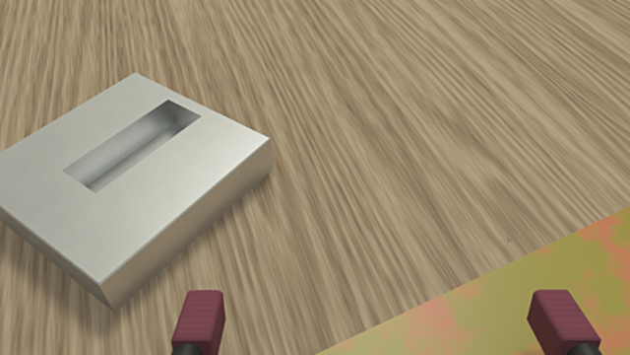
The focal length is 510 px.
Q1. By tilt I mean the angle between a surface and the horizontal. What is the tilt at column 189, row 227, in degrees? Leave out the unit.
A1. 90

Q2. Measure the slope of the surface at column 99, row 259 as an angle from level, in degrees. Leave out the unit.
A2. 0

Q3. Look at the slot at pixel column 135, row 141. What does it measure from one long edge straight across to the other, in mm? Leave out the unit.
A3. 20

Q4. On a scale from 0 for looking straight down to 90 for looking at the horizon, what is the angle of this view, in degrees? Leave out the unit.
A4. 44

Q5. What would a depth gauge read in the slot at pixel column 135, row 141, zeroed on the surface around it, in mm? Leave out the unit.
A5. 13

